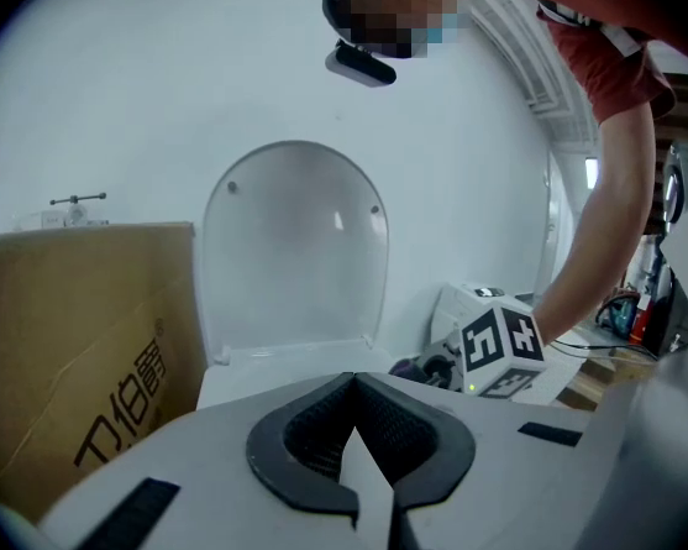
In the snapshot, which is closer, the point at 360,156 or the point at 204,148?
the point at 204,148

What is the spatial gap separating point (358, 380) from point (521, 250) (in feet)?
4.611

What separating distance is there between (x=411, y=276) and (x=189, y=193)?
774 mm

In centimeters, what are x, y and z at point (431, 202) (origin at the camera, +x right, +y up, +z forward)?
(34.8, 29.4, 67.7)

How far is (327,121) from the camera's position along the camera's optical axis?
0.510 meters

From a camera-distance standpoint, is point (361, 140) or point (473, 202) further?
point (473, 202)

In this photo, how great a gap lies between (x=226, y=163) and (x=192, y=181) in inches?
3.90

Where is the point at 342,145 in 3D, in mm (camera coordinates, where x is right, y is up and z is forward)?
(-6, 427, 545)

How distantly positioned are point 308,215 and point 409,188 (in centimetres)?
46.2

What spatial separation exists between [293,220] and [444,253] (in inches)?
25.54

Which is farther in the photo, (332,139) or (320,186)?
(332,139)

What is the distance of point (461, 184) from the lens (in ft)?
2.292

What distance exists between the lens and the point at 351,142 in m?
0.552

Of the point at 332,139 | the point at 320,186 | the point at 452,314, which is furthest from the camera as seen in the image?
the point at 452,314

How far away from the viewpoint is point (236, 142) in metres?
0.403

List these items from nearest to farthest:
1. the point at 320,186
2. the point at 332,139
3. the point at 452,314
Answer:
the point at 320,186, the point at 332,139, the point at 452,314

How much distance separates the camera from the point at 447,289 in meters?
0.687

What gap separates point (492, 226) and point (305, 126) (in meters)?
0.951

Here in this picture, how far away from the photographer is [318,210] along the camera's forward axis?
0.375 meters

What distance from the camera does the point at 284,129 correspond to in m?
0.458

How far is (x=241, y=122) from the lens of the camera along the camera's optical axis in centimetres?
39.4

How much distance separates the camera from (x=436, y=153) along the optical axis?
2.110 feet

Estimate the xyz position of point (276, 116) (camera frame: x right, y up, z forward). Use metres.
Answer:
(-0.199, 0.462, 0.435)
